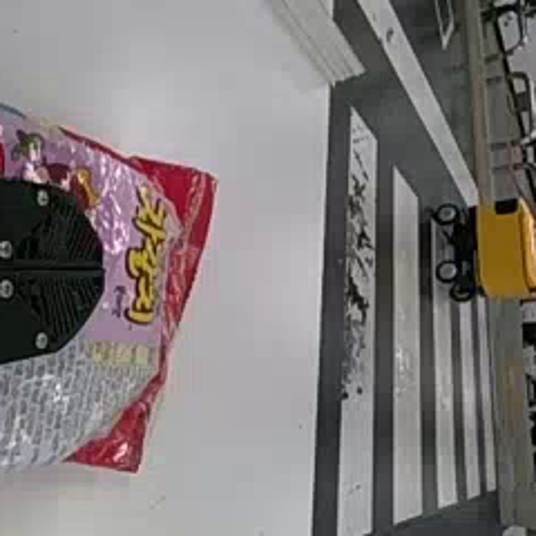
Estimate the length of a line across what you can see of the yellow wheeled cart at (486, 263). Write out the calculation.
Real size ≈ 73.4 cm
Edges: (485, 207), (488, 296)
Size in pixels = √((488 − 485)² + (296 − 207)²) = 89 px
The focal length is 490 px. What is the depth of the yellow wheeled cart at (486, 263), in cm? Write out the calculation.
Distance from the camera = focal length × real size / size in pixels = 490 × 73.4 / 89 = 404.1 cm
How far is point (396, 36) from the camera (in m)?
3.780
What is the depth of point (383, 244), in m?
2.995
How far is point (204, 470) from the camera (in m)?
0.350
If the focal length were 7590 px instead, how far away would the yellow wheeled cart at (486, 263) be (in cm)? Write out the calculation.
Distance from the camera = focal length × real size / size in pixels = 7590 × 73.4 / 89 = 6259.6 cm
